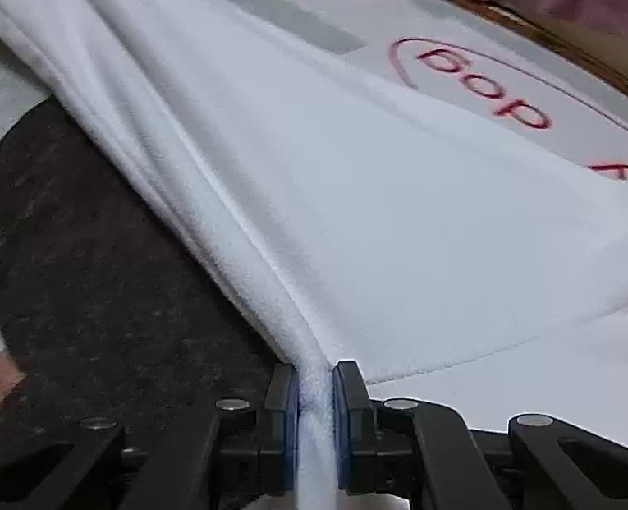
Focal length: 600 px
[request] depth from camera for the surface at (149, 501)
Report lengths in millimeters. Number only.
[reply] 68
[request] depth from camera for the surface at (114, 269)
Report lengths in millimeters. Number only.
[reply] 197
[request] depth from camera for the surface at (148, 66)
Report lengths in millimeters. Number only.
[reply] 219
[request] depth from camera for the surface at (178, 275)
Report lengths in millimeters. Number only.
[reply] 192
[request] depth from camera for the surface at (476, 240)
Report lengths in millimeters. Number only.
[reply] 187
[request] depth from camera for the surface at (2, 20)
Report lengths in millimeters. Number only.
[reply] 268
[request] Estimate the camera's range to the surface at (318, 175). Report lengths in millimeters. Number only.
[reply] 195
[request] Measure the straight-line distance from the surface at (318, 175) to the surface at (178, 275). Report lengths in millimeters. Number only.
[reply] 55
